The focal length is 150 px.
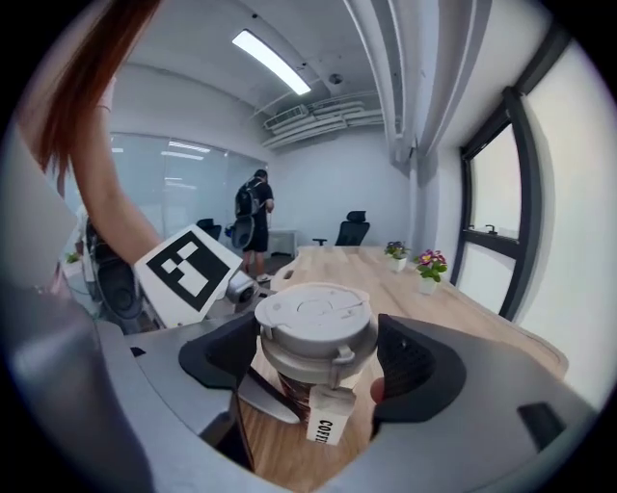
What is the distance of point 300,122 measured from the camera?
7.752 ft

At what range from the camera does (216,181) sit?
234.5 centimetres

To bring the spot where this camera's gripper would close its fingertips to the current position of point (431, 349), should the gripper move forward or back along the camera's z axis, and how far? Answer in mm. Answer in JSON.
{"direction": "back", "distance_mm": 66}

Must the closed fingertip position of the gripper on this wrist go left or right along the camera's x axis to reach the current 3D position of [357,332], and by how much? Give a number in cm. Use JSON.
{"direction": "right", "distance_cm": 2.9}

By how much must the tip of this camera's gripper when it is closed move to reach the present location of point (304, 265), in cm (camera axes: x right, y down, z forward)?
(-5.5, 5.3, 69.9)

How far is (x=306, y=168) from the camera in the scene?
3051mm

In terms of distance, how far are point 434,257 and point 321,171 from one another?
299.2cm

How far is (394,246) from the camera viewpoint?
652mm

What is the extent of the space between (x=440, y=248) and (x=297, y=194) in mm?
2919

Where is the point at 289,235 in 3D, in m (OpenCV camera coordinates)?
(-0.583, -0.254, 3.284)

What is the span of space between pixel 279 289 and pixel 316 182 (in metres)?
2.917

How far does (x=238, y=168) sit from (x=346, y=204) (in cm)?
244.0

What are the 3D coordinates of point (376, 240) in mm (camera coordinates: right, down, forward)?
(1147, -117, 2601)

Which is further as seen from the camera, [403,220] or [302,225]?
[302,225]

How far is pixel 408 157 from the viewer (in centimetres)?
183.7

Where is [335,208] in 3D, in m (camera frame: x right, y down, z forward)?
(0.422, -0.774, 2.879)

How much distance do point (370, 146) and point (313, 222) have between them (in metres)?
1.932

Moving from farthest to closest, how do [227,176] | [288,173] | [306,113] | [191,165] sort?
[288,173] → [227,176] → [306,113] → [191,165]

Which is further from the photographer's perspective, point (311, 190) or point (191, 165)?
point (311, 190)

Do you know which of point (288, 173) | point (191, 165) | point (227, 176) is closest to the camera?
point (191, 165)

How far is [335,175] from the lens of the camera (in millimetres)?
2767

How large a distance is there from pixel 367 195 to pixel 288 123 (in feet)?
7.257

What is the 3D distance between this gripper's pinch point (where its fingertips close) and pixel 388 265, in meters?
0.786

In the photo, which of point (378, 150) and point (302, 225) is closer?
point (378, 150)

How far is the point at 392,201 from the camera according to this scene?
2.352 m

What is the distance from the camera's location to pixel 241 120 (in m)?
2.333

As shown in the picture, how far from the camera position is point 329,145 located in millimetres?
2715
